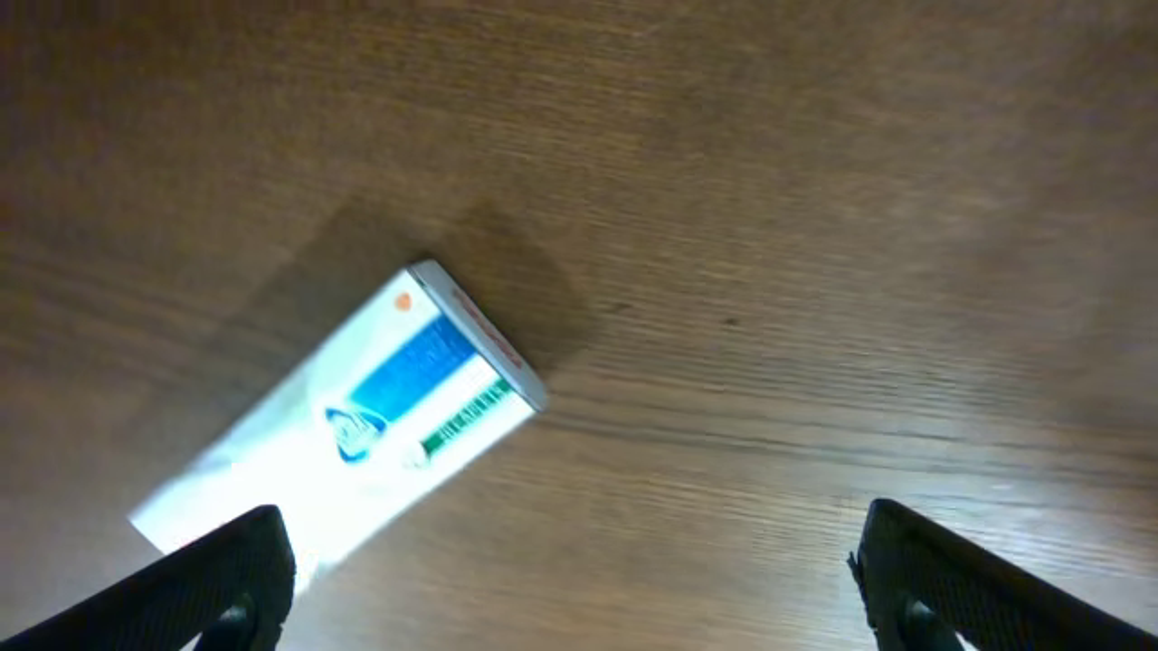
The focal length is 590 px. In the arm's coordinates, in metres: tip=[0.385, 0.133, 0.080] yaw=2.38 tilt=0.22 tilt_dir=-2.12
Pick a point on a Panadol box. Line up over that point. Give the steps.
Panadol box: pixel (417, 387)
Where the gripper would land: (591, 365)
Offset right in the image ≈ -0.046 m
Offset up in the image ≈ 0.002 m
Image right, in the arm's axes = (cos(yaw), sin(yaw)) = (cos(2.38), sin(2.38)) = (-0.724, 0.690)
Image up, in the arm's axes = (-sin(yaw), cos(yaw)) = (-0.690, -0.724)
Move = offset right · image right + offset up · image up = -0.046 · (-0.724, 0.690) + 0.002 · (-0.690, -0.724) = (0.032, -0.033) m
Target = tip + move = (0.385, 0.133) + (0.032, -0.033) = (0.417, 0.100) m
Length of the move = √(0.032² + (-0.033)²) = 0.046 m
Lined up before the move (within 0.02 m)? 0.046 ≥ 0.02, so no
